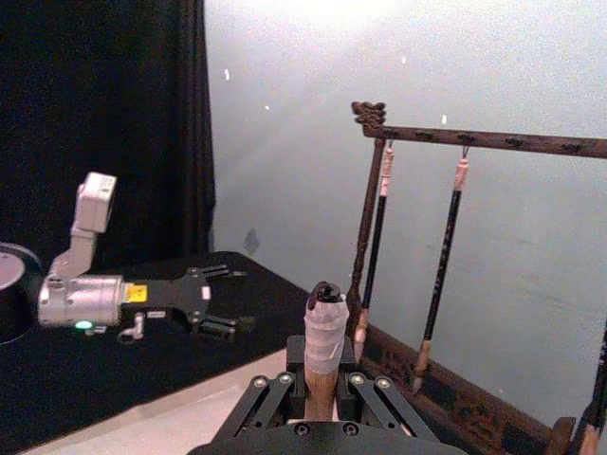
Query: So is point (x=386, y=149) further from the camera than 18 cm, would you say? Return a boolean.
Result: True
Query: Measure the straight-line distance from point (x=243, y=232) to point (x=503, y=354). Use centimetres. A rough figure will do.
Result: The real-world distance between point (x=243, y=232) and point (x=503, y=354) is approximately 66 cm.
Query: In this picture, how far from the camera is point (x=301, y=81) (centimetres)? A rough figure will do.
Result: The distance from the camera to point (x=301, y=81) is 74 cm.
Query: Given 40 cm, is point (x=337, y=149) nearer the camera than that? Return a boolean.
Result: False
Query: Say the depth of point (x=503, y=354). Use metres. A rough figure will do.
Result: The distance between the lens and point (x=503, y=354) is 0.49 m.
